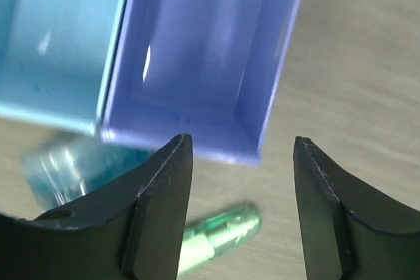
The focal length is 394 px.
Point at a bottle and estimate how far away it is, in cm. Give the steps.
Location: (215, 235)
Edges: (207, 219), (224, 253)
Size in the image = √((224 - 207)² + (253 - 219)²) = 38 px
Real size ≈ 2.6 cm
Distance from the camera = focal length · real size / size in the image = 394 · 2.6 / 38 = 27.0 cm
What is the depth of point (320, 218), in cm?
9.5
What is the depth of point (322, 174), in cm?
10.1
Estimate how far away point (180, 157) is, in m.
0.122
